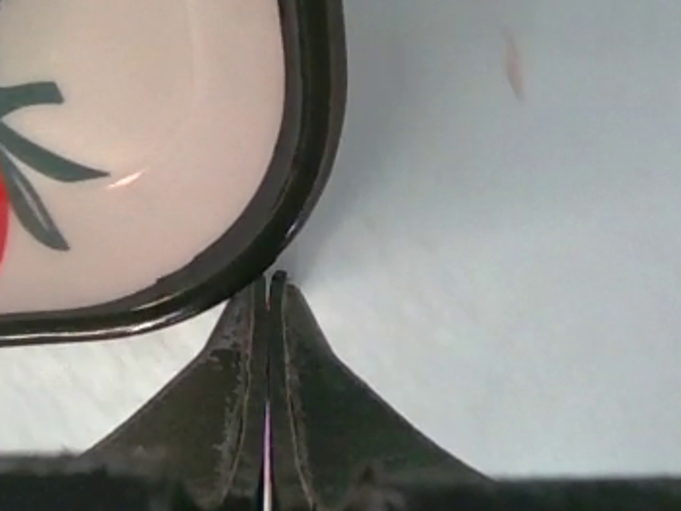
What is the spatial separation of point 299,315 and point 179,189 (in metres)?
0.030

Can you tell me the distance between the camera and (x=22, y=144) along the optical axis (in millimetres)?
130

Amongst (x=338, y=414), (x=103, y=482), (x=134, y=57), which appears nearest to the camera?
(x=103, y=482)

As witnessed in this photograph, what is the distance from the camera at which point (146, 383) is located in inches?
6.37

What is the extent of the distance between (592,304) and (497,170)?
0.115 ft

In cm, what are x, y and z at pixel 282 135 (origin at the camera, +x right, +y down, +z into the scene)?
(-0.9, -1.9, 13.2)

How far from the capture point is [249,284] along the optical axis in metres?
0.138

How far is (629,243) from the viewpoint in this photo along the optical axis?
0.150m

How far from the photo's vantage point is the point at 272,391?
96 millimetres

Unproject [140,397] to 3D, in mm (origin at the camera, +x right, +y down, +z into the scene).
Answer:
(-39, 28, 163)

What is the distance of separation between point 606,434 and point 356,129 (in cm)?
8.7

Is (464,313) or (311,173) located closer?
(311,173)

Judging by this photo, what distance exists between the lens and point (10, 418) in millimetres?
165

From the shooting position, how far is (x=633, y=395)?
0.171 m

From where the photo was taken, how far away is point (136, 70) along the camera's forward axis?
125 mm

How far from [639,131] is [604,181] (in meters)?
0.010

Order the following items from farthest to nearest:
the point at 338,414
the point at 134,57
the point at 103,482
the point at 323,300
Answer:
1. the point at 323,300
2. the point at 134,57
3. the point at 338,414
4. the point at 103,482

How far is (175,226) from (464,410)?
0.231 ft

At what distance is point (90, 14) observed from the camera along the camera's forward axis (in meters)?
0.120

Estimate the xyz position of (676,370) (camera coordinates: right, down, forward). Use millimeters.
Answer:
(65, 22, 169)

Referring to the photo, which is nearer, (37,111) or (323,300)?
(37,111)

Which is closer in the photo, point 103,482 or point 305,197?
point 103,482

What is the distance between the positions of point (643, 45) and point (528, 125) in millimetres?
21
